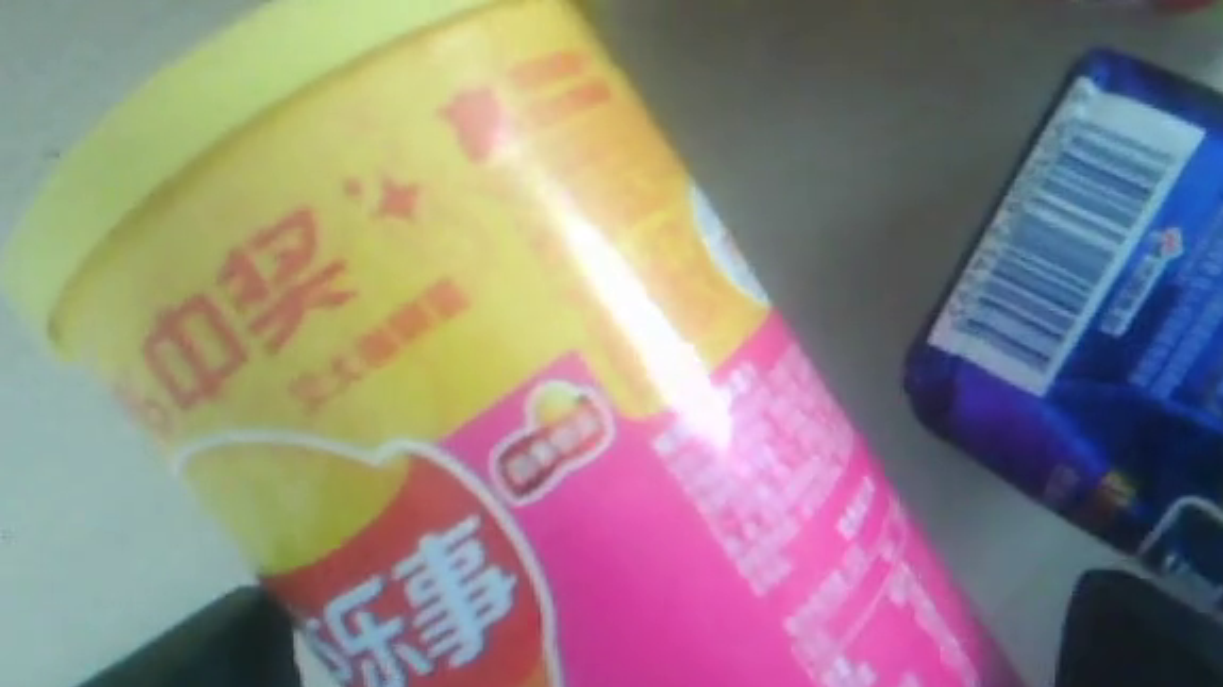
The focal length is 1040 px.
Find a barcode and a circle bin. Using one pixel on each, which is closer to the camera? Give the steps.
Barcode: at (1102, 169), depth ≈ 10.7 cm
Circle bin: at (405, 281), depth ≈ 7.9 cm
Compare the depths: 7.9 < 10.7
Closer: circle bin
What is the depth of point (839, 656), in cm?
8.7
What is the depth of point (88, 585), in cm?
16.8
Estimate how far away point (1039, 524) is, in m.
0.172
